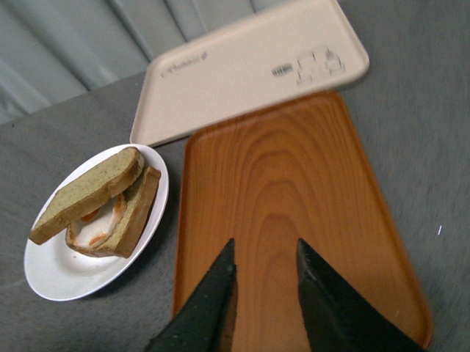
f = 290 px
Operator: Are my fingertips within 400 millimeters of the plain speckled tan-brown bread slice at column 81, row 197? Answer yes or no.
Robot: Yes.
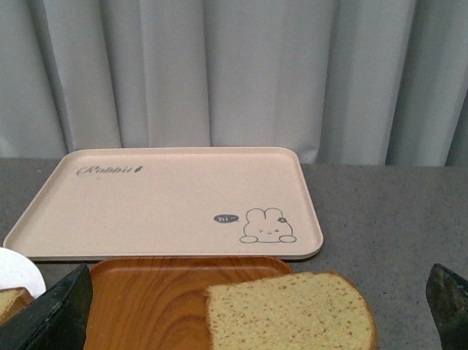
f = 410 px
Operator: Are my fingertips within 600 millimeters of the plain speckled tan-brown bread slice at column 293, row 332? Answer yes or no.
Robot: Yes.
